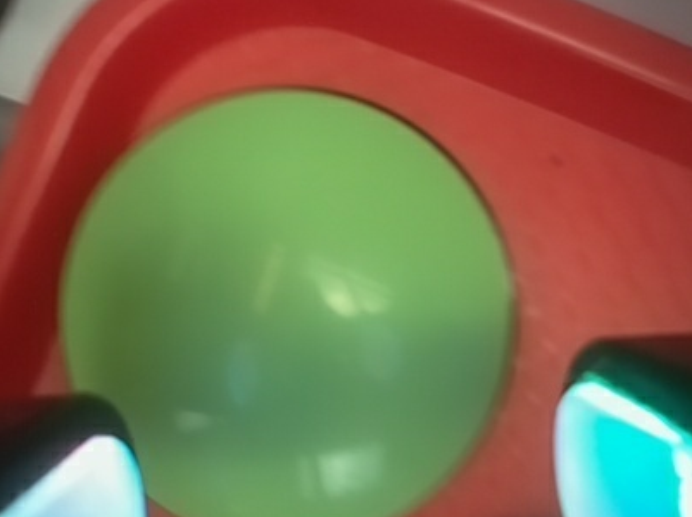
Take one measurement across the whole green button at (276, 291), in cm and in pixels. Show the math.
Actual span ~ 7.0 cm
Endpoints: (162, 129), (423, 500)
Span in pixels = sqrt((423 - 162)**2 + (500 - 129)**2) = 454 px
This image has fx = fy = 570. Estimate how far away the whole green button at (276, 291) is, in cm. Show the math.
Depth = focal length * actual span / span in pixels = 570 * 7.0 / 454 = 8.8 cm
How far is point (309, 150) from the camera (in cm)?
8.9
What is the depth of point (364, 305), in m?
0.086
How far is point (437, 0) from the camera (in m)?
0.116
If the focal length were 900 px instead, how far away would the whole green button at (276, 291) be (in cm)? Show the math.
Depth = focal length * actual span / span in pixels = 900 * 7.0 / 454 = 13.9 cm
